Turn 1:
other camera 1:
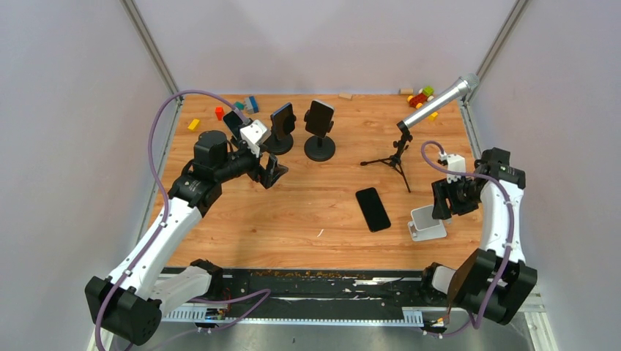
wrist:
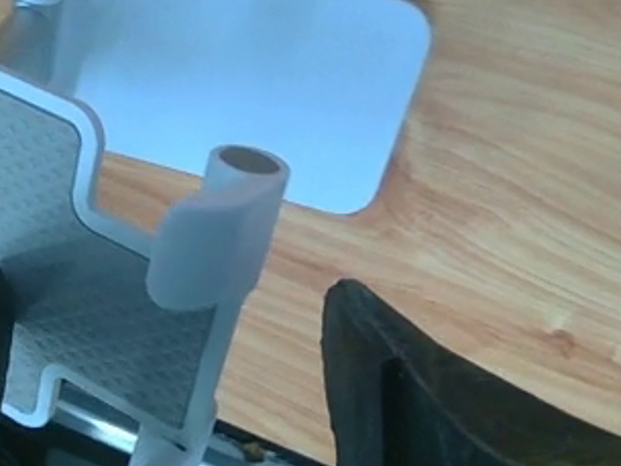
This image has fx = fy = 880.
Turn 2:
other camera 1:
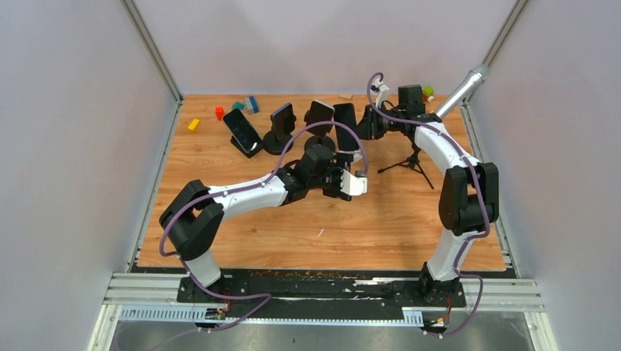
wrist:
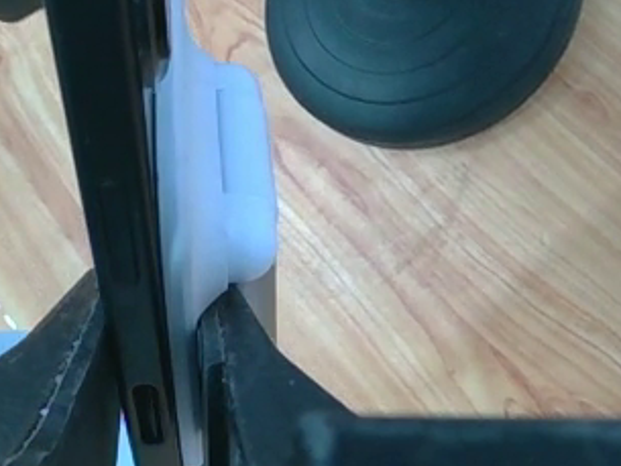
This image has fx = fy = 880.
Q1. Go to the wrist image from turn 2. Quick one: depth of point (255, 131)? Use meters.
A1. 0.144

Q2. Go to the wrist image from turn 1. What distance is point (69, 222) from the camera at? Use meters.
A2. 0.133

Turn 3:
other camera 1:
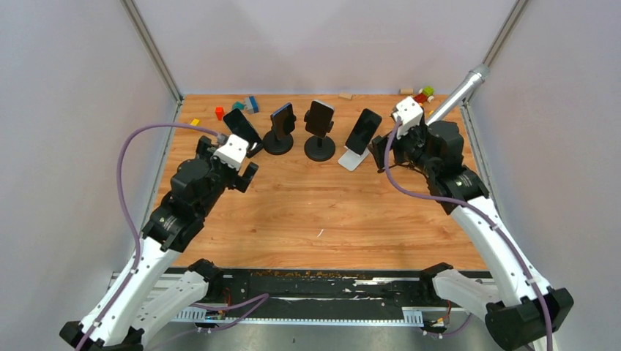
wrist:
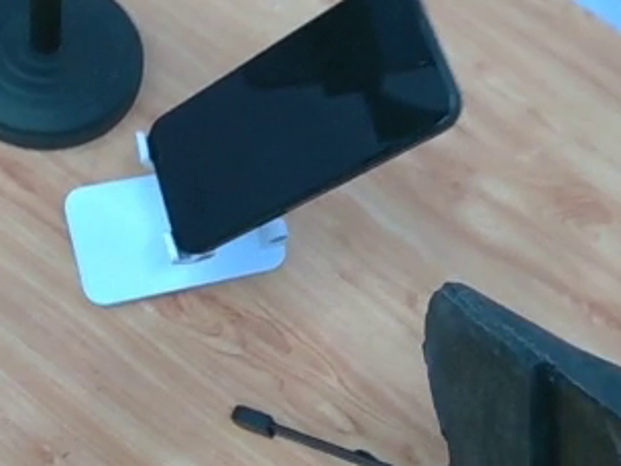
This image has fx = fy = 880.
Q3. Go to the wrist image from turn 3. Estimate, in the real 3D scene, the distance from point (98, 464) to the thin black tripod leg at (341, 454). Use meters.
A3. 0.115

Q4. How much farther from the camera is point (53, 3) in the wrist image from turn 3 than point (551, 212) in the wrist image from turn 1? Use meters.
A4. 0.154

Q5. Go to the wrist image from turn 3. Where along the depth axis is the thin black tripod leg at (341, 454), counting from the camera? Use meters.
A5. 0.418

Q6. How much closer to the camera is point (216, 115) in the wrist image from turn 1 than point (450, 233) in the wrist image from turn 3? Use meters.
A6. 0.269

